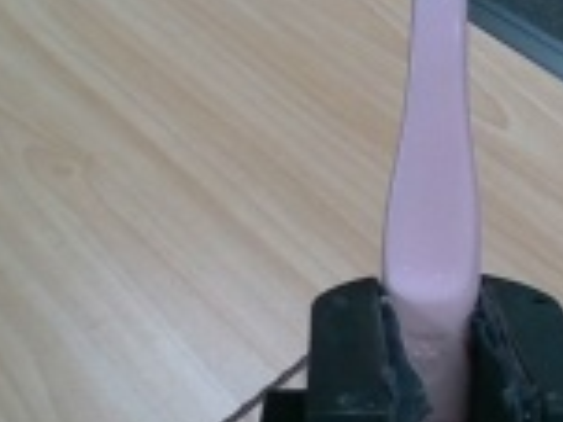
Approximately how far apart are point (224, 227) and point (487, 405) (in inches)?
10.81

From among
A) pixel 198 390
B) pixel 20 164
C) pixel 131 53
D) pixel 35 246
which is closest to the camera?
pixel 198 390

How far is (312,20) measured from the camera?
0.428 metres

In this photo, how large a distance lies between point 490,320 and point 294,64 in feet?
1.084

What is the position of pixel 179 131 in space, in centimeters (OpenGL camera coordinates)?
(-4.7, 3.6, -39.1)

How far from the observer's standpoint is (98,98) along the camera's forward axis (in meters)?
0.408

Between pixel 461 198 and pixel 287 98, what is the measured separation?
30.6cm

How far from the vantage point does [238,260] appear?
34.6 cm

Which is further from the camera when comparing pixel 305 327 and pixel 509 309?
pixel 305 327

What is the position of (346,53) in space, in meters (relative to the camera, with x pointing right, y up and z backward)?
(0.033, 0.078, -0.412)

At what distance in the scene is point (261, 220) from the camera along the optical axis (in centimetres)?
35.7

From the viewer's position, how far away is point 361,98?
0.394m

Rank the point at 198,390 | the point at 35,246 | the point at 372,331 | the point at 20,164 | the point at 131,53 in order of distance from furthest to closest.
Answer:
the point at 131,53 → the point at 20,164 → the point at 35,246 → the point at 198,390 → the point at 372,331

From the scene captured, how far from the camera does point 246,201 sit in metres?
0.364

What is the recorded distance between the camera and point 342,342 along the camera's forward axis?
0.085m

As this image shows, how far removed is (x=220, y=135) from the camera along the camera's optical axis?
38.8cm

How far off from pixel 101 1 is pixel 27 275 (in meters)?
0.168

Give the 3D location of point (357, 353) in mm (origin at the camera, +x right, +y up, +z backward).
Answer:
(8, -15, -83)

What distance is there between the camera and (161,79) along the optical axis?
1.349 ft

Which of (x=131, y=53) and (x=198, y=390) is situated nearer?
(x=198, y=390)

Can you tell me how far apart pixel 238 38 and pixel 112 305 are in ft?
0.523

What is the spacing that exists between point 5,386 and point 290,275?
0.397ft
